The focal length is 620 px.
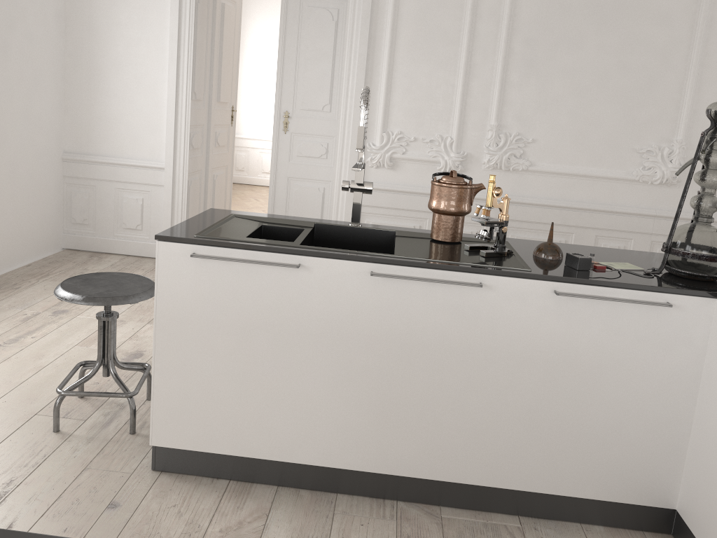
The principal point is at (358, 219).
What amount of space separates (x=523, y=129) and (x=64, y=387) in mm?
3619

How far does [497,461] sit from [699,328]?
81 cm

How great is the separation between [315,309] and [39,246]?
3.66 meters

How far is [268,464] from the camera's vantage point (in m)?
2.24

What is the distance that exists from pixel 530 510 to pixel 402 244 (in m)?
1.05

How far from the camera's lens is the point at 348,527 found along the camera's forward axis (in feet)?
6.76

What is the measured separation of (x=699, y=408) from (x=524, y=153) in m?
3.03

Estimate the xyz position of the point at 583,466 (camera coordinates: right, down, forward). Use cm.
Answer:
(78, 86, 215)

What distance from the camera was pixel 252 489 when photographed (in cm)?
222

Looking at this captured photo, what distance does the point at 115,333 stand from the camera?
2.60 m

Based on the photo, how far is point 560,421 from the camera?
2.13m

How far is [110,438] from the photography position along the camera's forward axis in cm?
246

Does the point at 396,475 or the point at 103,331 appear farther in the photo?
the point at 103,331

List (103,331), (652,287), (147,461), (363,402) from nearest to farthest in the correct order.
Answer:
1. (652,287)
2. (363,402)
3. (147,461)
4. (103,331)

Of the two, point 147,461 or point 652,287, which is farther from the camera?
point 147,461

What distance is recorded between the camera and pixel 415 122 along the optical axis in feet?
16.0

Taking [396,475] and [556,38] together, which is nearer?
[396,475]

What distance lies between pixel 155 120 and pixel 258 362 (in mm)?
3399

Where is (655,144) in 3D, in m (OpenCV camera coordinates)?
(2.29, -0.58, 4.77)

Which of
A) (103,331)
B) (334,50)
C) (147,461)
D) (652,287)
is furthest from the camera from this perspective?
(334,50)

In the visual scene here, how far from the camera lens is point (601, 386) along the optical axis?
2.10 metres

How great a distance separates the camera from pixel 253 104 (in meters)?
10.2

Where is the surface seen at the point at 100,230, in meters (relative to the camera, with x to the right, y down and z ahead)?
(-2.17, 0.09, 5.20)
